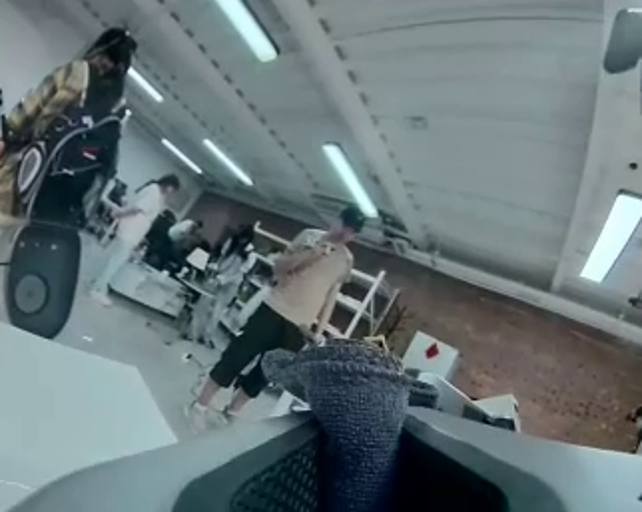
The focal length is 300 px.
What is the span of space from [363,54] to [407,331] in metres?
3.623

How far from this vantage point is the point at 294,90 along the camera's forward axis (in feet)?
10.794

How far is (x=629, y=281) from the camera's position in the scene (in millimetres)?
2386

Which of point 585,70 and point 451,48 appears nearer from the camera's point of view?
point 585,70

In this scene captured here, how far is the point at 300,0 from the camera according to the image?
6.486 ft

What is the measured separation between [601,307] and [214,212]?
711.5cm

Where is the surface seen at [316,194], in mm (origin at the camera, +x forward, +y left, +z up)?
(5545, 99, 1149)

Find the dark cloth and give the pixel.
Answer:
(351, 425)

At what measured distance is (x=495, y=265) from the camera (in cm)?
418.4

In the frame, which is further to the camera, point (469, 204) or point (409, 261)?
point (409, 261)

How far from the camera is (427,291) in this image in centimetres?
444.1

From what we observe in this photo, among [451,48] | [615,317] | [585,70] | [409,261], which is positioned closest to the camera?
[585,70]

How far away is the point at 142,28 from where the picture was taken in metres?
3.560

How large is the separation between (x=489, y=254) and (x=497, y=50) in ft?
10.089

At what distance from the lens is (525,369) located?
324.7 cm

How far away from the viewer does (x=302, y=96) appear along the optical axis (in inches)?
130.33

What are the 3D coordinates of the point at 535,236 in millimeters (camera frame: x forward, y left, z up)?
(2947, -2430, 238)

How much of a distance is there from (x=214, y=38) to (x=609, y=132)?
13.173 feet
